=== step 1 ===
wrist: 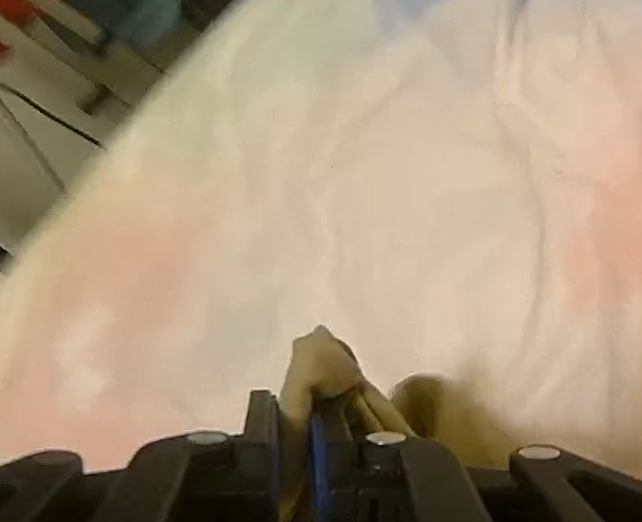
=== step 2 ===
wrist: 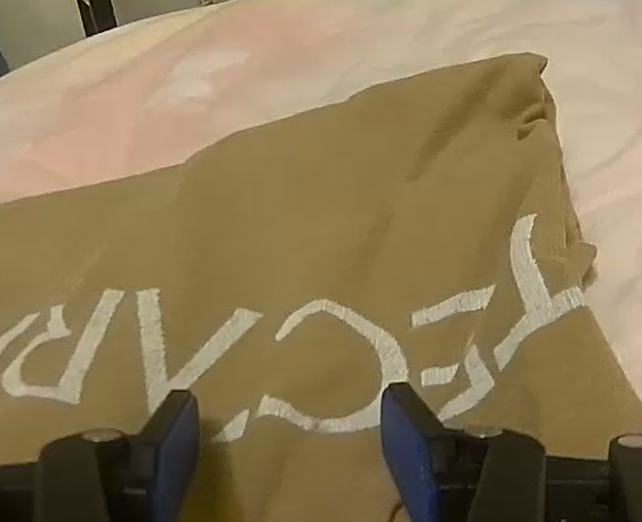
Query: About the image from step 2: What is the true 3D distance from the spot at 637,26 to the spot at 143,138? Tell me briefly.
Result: roughly 28.6 cm
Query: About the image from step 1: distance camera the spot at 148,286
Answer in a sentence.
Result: That's 39.6 cm.
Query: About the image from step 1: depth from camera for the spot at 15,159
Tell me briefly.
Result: About 152.3 cm from the camera.
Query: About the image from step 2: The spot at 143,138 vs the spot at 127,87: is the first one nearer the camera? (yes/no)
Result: Yes.
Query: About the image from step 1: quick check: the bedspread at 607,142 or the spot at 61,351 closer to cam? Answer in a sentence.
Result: The nearer one is the bedspread at 607,142.
